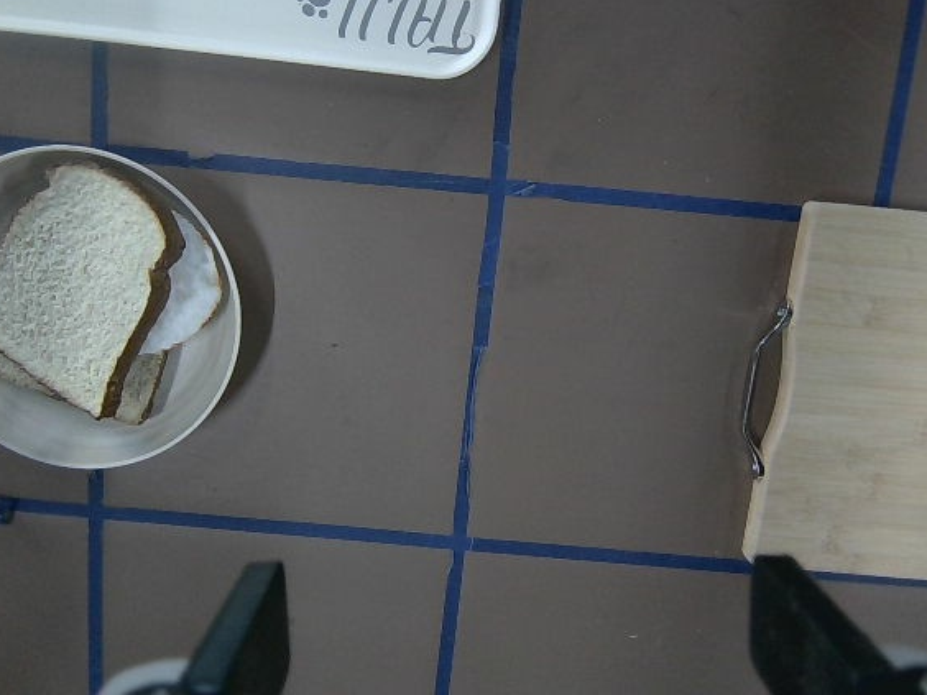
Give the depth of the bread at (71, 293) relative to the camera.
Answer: 43.8 cm
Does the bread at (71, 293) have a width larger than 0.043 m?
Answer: yes
